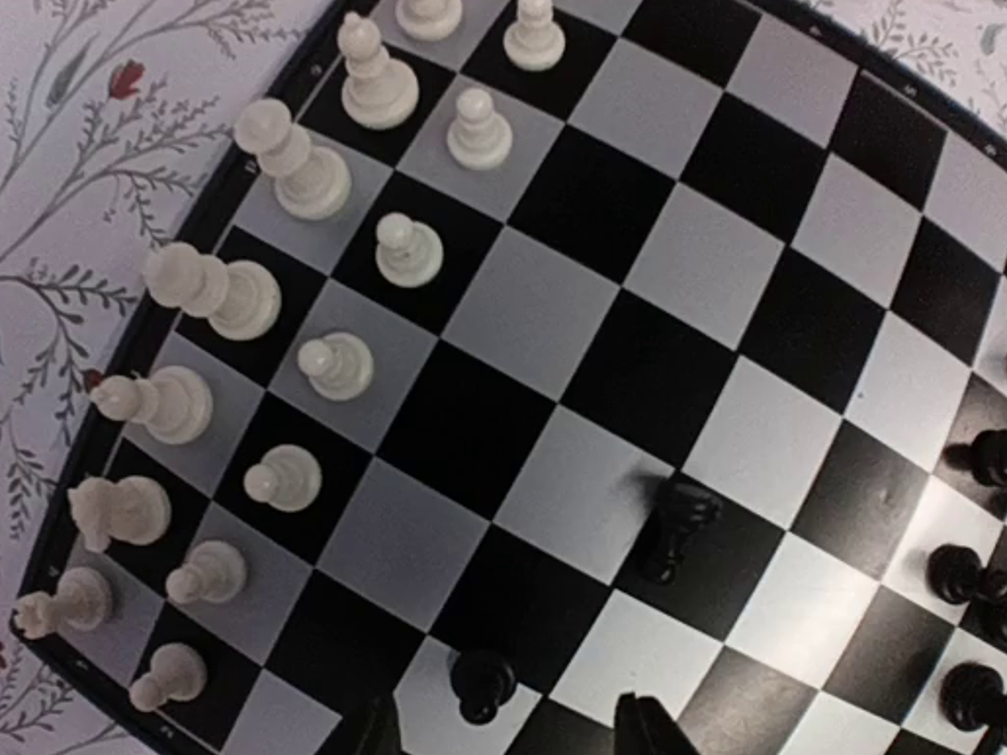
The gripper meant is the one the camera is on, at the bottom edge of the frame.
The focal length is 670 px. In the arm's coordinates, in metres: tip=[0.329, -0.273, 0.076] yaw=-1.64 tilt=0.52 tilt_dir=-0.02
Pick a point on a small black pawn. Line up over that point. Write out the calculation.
Small black pawn: at (1004, 456)
Spot straight below the gripper: (514, 626)
Offset right in the picture ≈ 0.130 m
Offset up in the picture ≈ 0.036 m
Picture right, in the arm's axes = (cos(yaw), sin(yaw)) = (cos(-1.64), sin(-1.64)) = (-0.069, -0.998)
Picture up, in the arm's axes = (-sin(yaw), cos(yaw)) = (0.998, -0.069)
Move = offset right × picture right + offset up × picture up = 0.130 × (-0.069, -0.998) + 0.036 × (0.998, -0.069) = (0.027, -0.132) m
Goal = tip + move = (0.329, -0.273) + (0.027, -0.132) = (0.356, -0.405) m
Distance to move = √(0.027² + (-0.132)²) = 0.135 m
Lined up before moving (within 0.02 m)? 0.135 ≥ 0.02, so no
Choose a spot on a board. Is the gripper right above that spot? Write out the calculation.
Board: at (738, 270)
Spot straight below the gripper: (514, 626)
Offset right in the picture ≈ 0.055 m
Offset up in the picture ≈ 0.084 m
Picture right, in the arm's axes = (cos(yaw), sin(yaw)) = (cos(-1.64), sin(-1.64)) = (-0.069, -0.998)
Picture up, in the arm's axes = (-sin(yaw), cos(yaw)) = (0.998, -0.069)
Move = offset right × picture right + offset up × picture up = 0.055 × (-0.069, -0.998) + 0.084 × (0.998, -0.069) = (0.080, -0.061) m
Goal = tip + move = (0.329, -0.273) + (0.080, -0.061) = (0.409, -0.334) m
Distance to move = √(0.080² + (-0.061)²) = 0.101 m
Lined up (within 0.02 m)? 0.101 ≥ 0.02, so no
